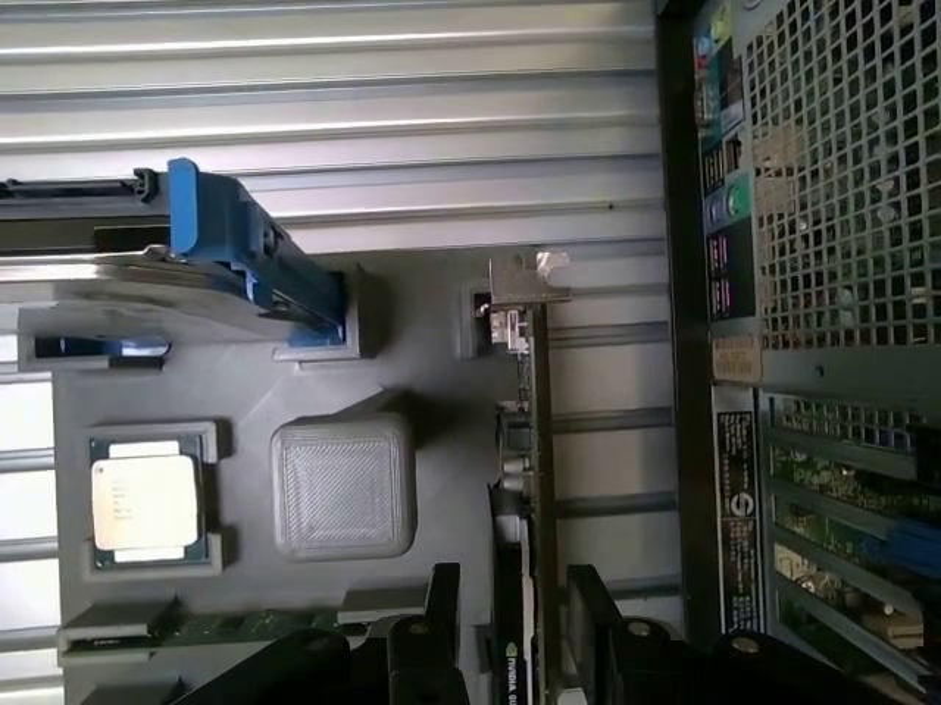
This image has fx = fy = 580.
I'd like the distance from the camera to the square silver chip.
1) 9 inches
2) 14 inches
1
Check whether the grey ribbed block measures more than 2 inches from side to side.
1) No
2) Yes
1
